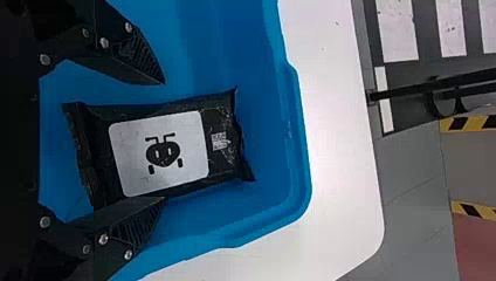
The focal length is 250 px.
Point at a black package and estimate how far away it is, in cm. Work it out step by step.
Pixel: (157, 149)
Opposite edges: (78, 157), (240, 130)
Span in pixels = √((240 - 78)² + (157 - 130)²) = 164 px
Actual span ≈ 12.1 cm
Distance from the camera = focal length · actual span / span in pixels = 250 · 12.1 / 164 = 18.4 cm
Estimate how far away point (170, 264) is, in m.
0.16
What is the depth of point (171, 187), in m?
0.20
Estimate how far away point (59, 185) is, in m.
0.18
